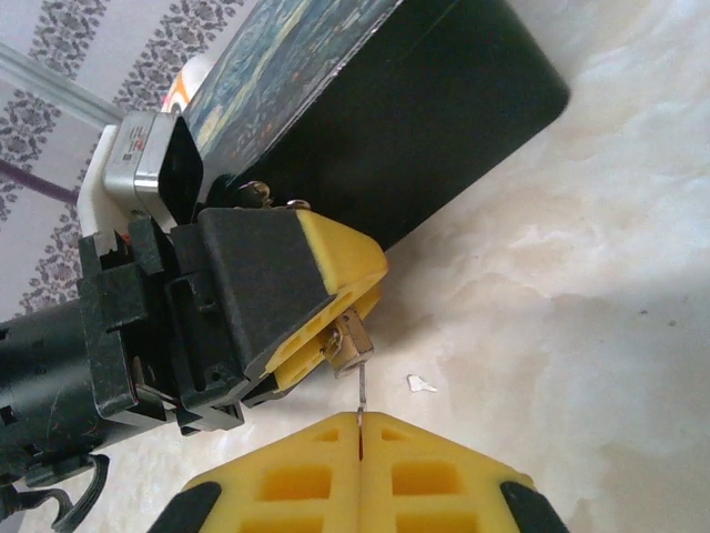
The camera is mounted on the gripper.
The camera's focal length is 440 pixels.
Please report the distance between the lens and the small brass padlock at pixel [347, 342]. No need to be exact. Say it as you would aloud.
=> One hundred seventy millimetres
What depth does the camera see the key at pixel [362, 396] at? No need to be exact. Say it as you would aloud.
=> Two hundred one millimetres
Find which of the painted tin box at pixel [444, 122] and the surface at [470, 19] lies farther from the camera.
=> The painted tin box at pixel [444, 122]
